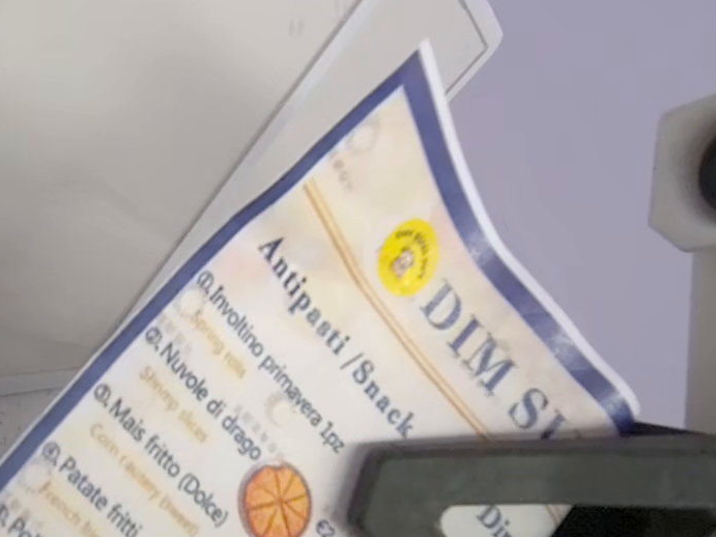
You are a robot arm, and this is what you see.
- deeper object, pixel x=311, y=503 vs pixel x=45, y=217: pixel x=45, y=217
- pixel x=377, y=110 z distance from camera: 0.146 m
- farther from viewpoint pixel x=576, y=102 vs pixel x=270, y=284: pixel x=576, y=102
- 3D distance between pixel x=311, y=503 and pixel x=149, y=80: 0.127 m
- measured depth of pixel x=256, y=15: 0.226 m
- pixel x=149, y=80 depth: 0.204 m
